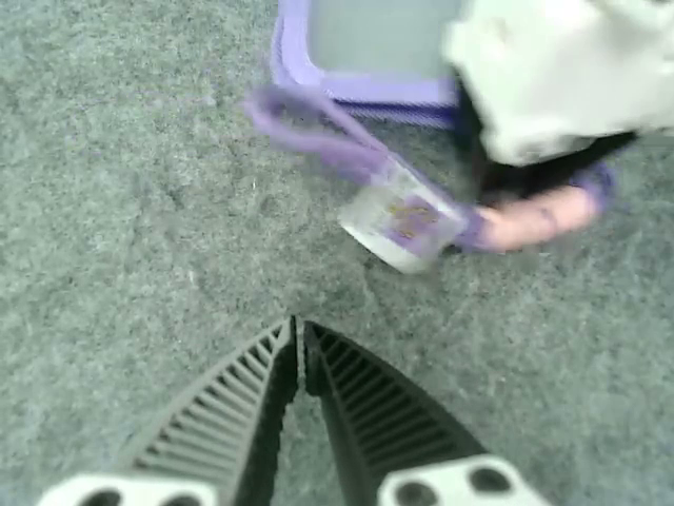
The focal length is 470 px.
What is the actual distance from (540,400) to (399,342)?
0.167 feet

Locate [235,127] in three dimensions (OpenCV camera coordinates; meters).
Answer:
(-0.040, -0.050, 0.187)

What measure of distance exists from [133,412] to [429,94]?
0.155 metres

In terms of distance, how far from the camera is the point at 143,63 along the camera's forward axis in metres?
0.194

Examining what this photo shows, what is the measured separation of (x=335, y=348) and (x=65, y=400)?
0.092m

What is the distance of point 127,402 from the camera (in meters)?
0.151

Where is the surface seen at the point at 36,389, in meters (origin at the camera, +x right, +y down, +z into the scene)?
(-0.095, 0.043, 0.150)

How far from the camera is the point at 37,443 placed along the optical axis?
0.477 feet

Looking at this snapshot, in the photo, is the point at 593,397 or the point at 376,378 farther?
the point at 593,397

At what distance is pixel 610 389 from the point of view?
0.165 m

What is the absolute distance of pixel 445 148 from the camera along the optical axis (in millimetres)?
192

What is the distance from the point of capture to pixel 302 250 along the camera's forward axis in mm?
172

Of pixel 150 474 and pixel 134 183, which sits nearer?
pixel 150 474

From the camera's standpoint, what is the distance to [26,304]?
0.521 ft

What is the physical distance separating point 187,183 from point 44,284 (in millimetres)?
59

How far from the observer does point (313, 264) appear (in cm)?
17.1

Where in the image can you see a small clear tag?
(405, 216)

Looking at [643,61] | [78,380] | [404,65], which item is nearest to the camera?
[643,61]
